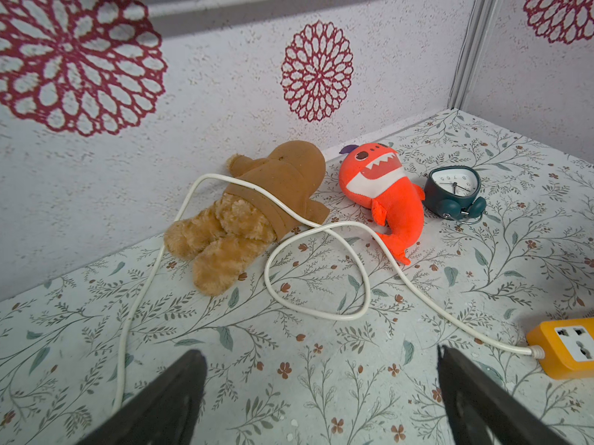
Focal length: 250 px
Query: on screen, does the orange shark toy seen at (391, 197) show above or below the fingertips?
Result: Above.
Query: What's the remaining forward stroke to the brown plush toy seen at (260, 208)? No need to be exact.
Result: About 27 centimetres.
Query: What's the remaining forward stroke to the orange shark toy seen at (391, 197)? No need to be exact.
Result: About 31 centimetres.
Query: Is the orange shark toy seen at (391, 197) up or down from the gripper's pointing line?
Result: Down.
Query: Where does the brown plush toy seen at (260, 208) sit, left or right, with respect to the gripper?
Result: Left.
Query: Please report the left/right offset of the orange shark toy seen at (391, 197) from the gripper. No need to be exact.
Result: Right: 10 centimetres.
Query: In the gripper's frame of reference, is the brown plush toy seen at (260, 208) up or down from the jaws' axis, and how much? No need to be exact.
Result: Down: 6 centimetres.
